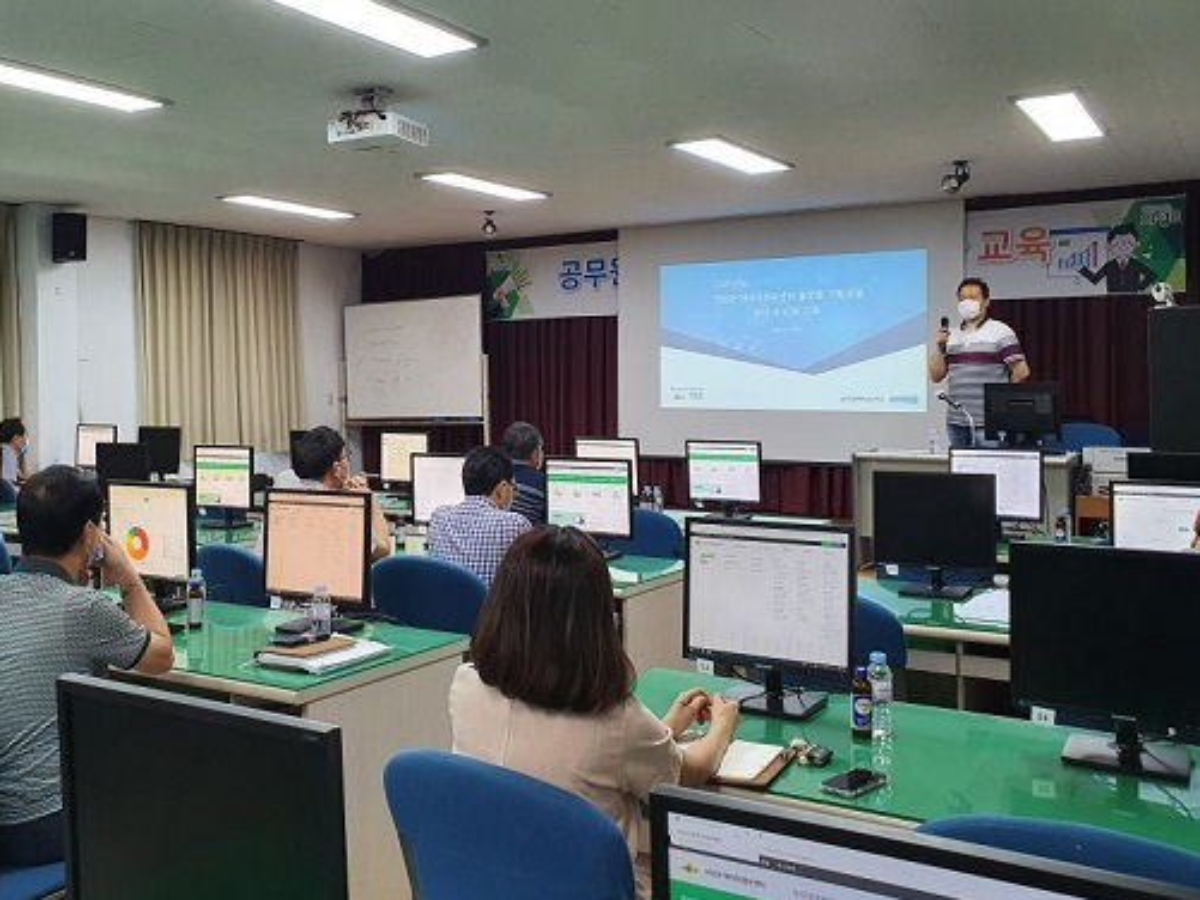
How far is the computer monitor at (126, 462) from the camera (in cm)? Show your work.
Endpoints: (95, 462), (151, 462)
Real span ≈ 35.9 cm
Span in the image = 151 − 95 = 56 px
Focal length ≈ 1080 px
Depth = focal length × real span / span in the image = 1080 × 35.9 / 56 = 692.4 cm
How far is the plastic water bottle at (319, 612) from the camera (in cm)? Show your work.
Endpoints: (319, 584), (321, 640)
Real span ≈ 17.7 cm
Span in the image = √((321 − 319)² + (640 − 584)²) = 56 px
Depth = focal length × real span / span in the image = 1080 × 17.7 / 56 = 341.4 cm
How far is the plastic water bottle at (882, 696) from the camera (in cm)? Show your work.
Endpoints: (879, 651), (885, 742)
Real span ≈ 20.8 cm
Span in the image = √((885 − 879)² + (742 − 651)²) = 91 px
Depth = focal length × real span / span in the image = 1080 × 20.8 / 91 = 246.9 cm
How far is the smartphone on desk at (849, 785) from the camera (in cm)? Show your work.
Endpoints: (824, 793), (883, 773)
Real span ≈ 12.3 cm
Span in the image = √((883 − 824)² + (793 − 773)²) = 62 px
Depth = focal length × real span / span in the image = 1080 × 12.3 / 62 = 214.3 cm
